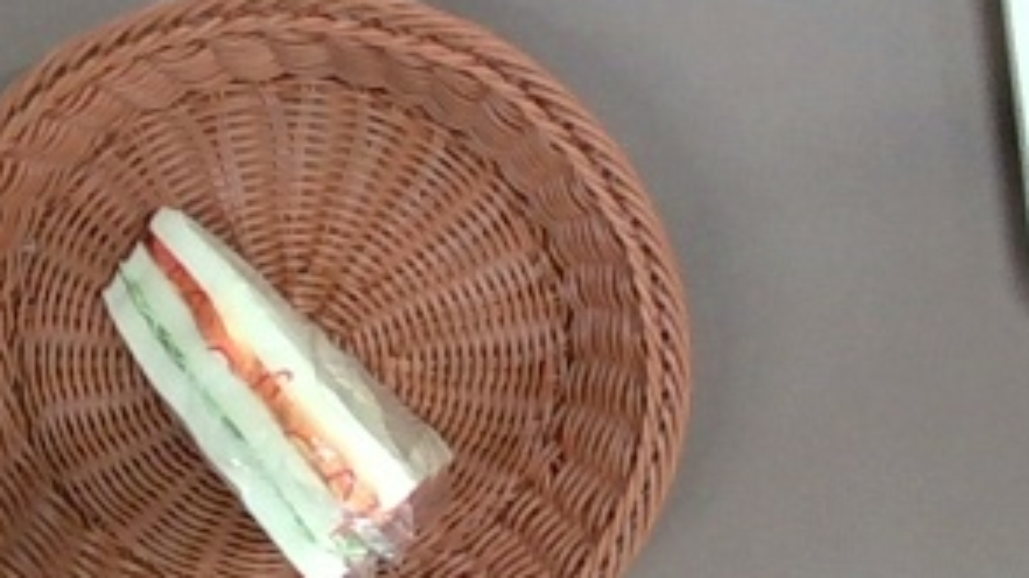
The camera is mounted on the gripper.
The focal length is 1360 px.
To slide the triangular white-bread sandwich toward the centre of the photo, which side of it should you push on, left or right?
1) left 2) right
1) left
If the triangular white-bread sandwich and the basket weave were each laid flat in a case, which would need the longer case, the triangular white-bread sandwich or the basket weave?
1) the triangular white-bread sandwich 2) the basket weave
2) the basket weave
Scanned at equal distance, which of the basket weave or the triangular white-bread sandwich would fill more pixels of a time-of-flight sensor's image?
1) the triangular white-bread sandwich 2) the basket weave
2) the basket weave
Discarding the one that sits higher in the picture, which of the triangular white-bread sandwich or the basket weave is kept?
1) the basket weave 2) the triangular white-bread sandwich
2) the triangular white-bread sandwich
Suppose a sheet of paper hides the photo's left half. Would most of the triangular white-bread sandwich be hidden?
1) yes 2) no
1) yes
